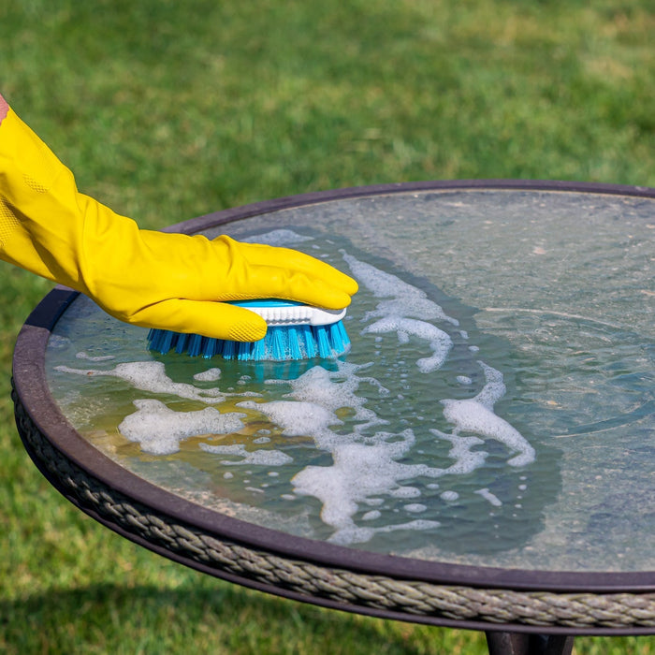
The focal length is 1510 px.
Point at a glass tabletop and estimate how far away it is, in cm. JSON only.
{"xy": [420, 385], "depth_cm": 104.8}
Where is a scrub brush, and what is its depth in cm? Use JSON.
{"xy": [277, 341], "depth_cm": 108.9}
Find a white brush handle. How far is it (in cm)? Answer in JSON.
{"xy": [298, 315], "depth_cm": 107.8}
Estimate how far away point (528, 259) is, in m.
1.226
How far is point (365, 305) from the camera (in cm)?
117.3
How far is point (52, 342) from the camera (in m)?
1.117
